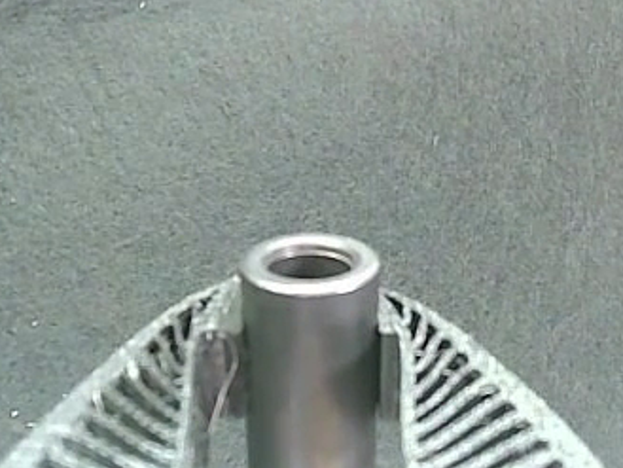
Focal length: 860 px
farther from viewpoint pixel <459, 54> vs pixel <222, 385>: pixel <459, 54>
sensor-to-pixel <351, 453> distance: 13 cm
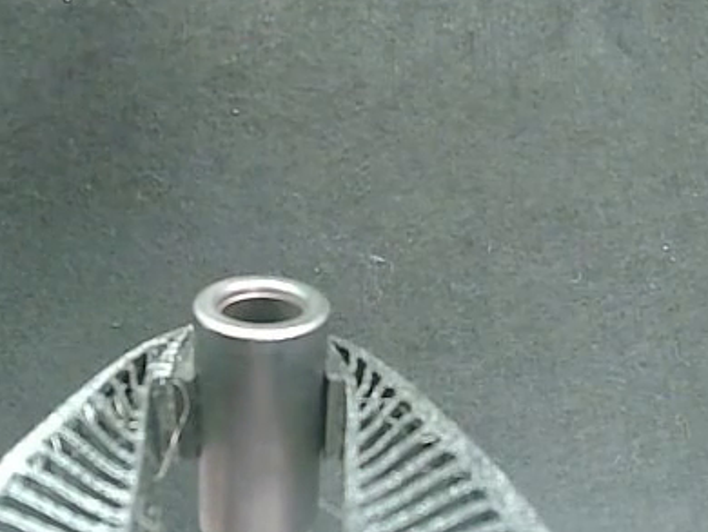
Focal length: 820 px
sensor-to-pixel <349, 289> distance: 28 cm
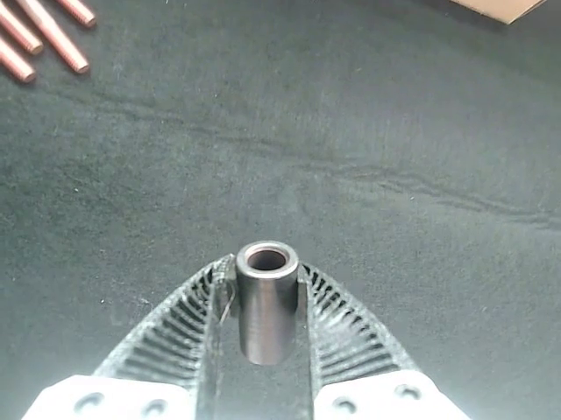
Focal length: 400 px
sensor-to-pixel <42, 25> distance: 25 cm
